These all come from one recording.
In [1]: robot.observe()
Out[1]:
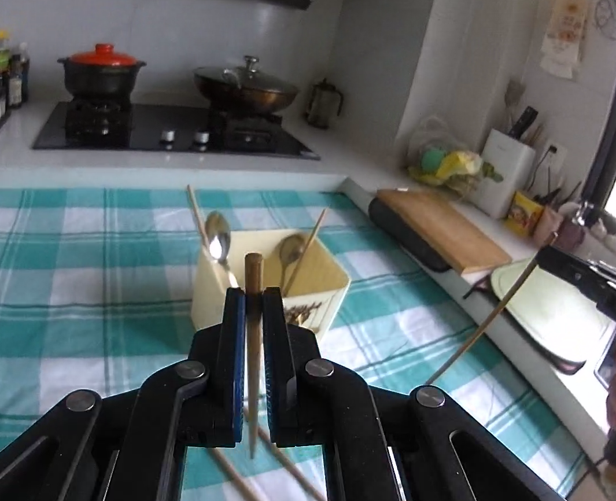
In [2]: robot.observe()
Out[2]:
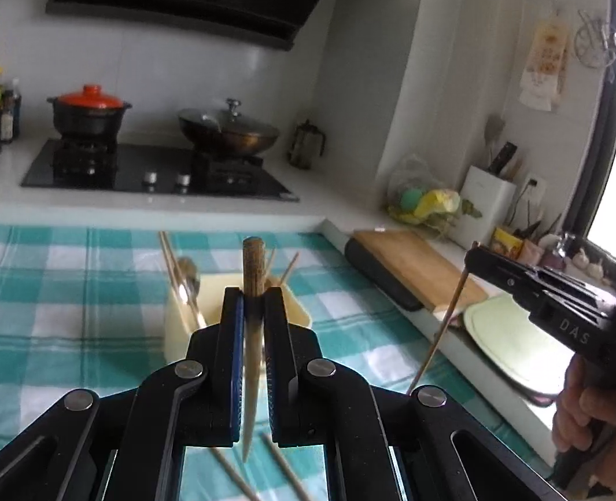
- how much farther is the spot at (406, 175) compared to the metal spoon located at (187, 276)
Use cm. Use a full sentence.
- From the viewpoint, the spot at (406, 175) is farther than the metal spoon located at (187, 276) by approximately 66 cm.
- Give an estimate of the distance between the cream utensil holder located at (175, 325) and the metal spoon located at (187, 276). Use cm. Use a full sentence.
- The distance from the cream utensil holder located at (175, 325) to the metal spoon located at (187, 276) is 7 cm.
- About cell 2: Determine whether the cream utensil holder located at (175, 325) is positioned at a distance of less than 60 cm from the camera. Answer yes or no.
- yes
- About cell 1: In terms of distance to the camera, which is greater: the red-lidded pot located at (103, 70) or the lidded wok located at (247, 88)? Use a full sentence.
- Of the pair the red-lidded pot located at (103, 70) and the lidded wok located at (247, 88), the one farther out is the lidded wok.
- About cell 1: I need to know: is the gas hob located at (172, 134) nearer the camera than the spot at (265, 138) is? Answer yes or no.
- yes
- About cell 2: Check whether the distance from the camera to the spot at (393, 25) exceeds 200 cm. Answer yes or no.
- no
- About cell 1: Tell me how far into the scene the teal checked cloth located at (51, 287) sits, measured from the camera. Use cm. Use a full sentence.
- The estimated depth of the teal checked cloth located at (51, 287) from the camera is 41 cm.
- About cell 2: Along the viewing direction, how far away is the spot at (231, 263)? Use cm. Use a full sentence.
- From the lens, the spot at (231, 263) is about 74 cm away.
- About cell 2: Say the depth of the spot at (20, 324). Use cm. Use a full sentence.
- The depth of the spot at (20, 324) is 40 cm.
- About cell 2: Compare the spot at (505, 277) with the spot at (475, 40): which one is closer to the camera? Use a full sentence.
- When the spot at (505, 277) and the spot at (475, 40) are compared by distance to the camera, the closer is the spot at (505, 277).
